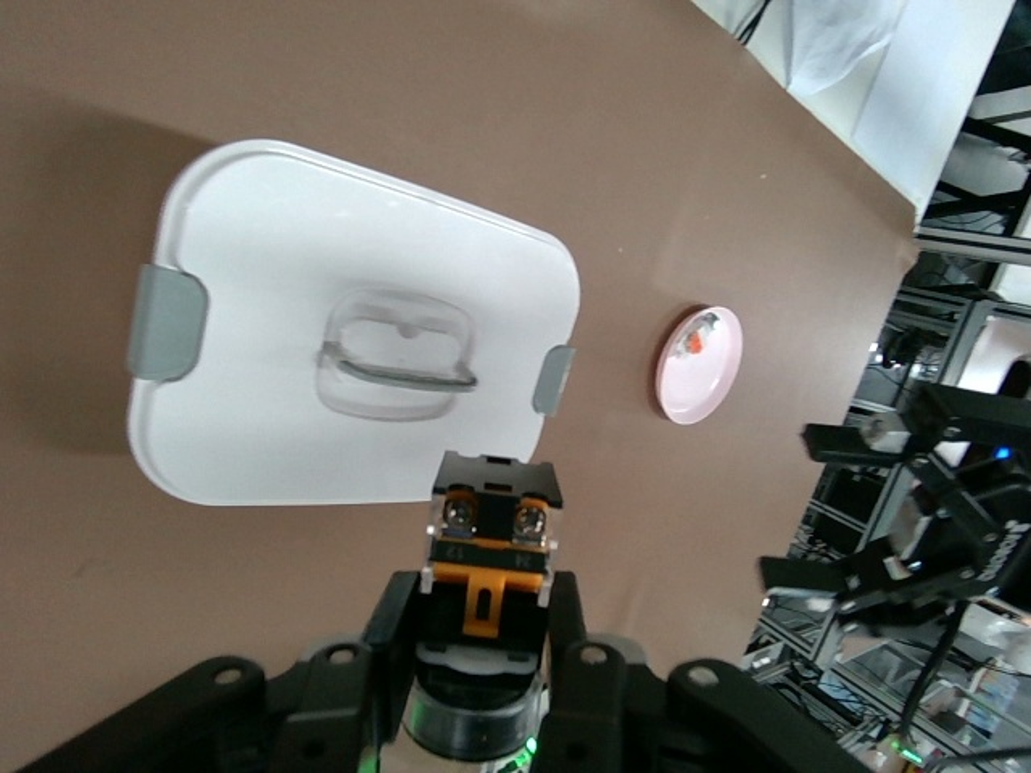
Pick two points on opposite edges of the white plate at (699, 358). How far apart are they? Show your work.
Actual span ~ 18.2 cm
Opposite edges: (670, 420), (726, 309)
Span in pixels = sqrt((726 - 670)**2 + (420 - 309)**2) = 124 px
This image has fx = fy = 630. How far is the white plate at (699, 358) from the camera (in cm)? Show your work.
Distance = focal length * actual span / span in pixels = 630 * 18.2 / 124 = 92.5 cm
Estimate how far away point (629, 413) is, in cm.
88.6
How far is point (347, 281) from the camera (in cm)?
41.3
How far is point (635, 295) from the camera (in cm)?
81.1
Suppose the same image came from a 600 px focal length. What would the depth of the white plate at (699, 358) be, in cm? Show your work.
Distance = focal length * actual span / span in pixels = 600 * 18.2 / 124 = 88.1 cm
